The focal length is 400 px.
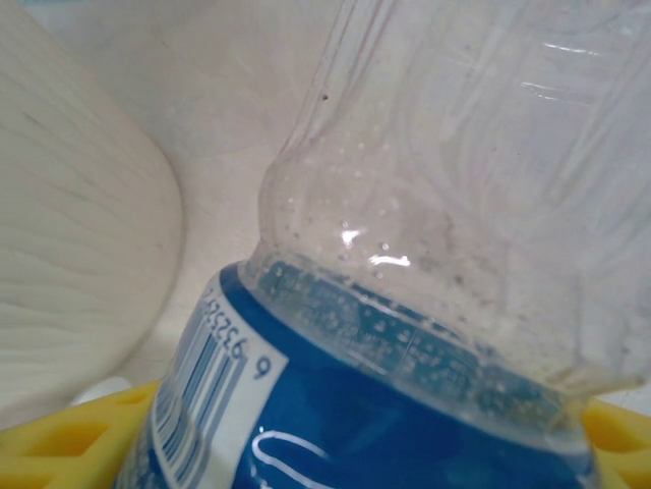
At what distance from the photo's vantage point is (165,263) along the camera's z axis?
244 mm

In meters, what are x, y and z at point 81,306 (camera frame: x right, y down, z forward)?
(-0.114, 0.029, 0.189)

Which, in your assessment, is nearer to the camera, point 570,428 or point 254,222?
point 570,428

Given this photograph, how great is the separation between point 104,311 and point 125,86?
0.209m

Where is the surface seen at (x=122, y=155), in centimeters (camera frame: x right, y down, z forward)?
(-10.2, -4.6, 20.4)

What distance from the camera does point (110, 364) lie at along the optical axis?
0.233 meters

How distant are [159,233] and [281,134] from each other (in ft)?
0.353

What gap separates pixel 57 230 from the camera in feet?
0.535

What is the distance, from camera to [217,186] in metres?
0.279

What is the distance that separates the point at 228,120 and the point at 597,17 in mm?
235

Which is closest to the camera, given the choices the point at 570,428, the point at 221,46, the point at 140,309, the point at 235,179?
the point at 570,428

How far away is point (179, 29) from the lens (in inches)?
12.94

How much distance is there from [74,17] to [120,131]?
245 mm

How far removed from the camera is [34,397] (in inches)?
7.87

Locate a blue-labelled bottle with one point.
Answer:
[437,265]

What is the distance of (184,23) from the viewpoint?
12.97 inches

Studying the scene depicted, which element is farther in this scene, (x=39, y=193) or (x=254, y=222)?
(x=254, y=222)

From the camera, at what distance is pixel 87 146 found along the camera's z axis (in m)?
0.178
